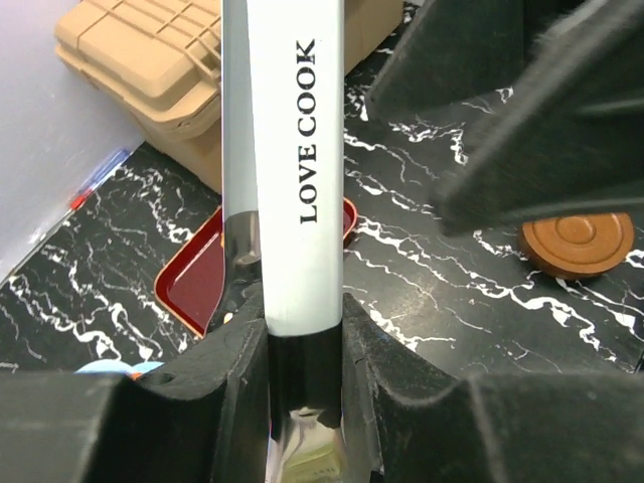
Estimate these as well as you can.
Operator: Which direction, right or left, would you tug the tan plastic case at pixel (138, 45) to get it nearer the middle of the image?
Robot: Right
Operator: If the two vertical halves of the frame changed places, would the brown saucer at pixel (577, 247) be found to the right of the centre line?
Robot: No
